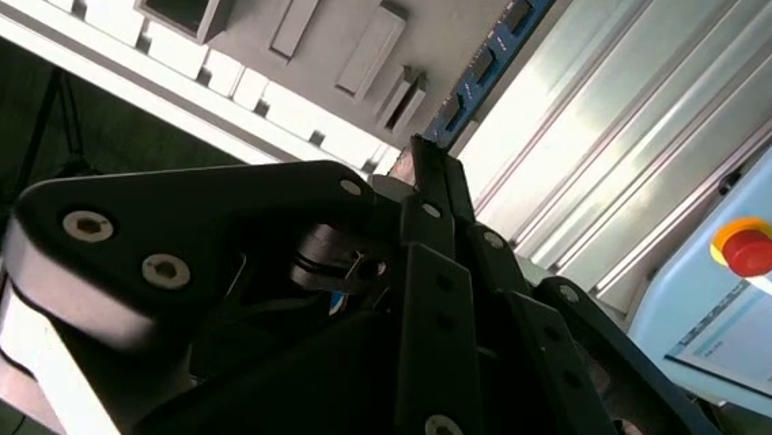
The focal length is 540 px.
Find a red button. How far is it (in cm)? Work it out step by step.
Location: (750, 252)
Opposite edges: (732, 235), (769, 271)
Size in the image = √((769 - 732)² + (271 - 235)²) = 52 px
Real size ≈ 2.9 cm
Depth = focal length · real size / size in the image = 540 · 2.9 / 52 = 30.1 cm
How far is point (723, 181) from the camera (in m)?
0.341
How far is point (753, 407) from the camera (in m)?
0.424
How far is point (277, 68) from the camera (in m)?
0.322
